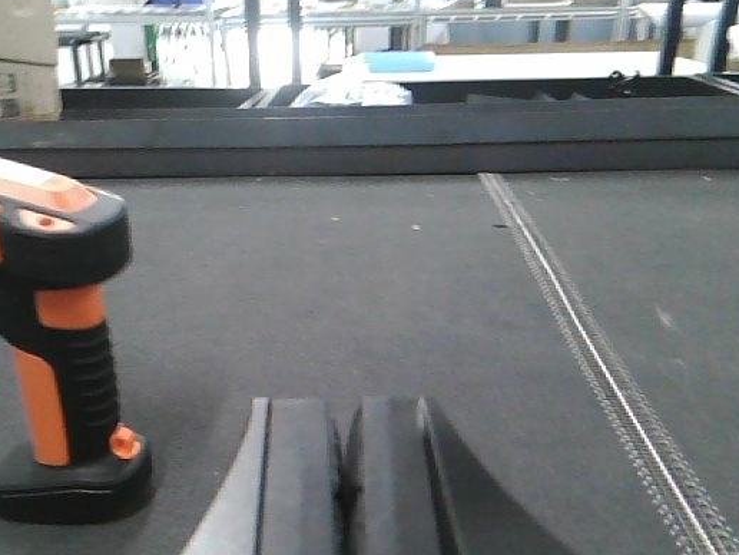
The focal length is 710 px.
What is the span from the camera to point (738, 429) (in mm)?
427

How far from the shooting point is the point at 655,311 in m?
0.567

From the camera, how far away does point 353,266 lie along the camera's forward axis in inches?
26.02

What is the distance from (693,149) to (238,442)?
75.7cm

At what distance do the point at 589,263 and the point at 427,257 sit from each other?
0.478 ft

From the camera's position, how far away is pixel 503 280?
2.055 feet

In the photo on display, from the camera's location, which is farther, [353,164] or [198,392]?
[353,164]

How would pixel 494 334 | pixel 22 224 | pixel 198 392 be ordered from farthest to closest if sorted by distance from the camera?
1. pixel 494 334
2. pixel 198 392
3. pixel 22 224

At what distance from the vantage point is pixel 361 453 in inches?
4.10

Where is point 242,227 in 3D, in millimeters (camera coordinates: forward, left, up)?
(764, 137, 54)

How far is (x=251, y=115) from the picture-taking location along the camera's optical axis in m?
1.147

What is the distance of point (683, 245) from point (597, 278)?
12.5 cm

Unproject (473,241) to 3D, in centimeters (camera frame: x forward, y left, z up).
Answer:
(71.5, -10.2, 3.6)

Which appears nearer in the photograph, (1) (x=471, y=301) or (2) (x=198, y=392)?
(2) (x=198, y=392)

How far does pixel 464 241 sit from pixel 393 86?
1083 mm

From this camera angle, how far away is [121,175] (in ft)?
3.114

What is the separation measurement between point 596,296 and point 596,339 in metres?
0.078

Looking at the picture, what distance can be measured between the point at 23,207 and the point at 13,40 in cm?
87.2

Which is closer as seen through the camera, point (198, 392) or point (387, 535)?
point (387, 535)

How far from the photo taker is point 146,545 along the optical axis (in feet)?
1.125

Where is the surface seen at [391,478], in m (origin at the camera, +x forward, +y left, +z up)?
(0.100, -0.003, -0.028)

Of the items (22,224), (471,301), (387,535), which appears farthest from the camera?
(471,301)

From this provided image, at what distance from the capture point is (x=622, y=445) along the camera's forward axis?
1.358 ft
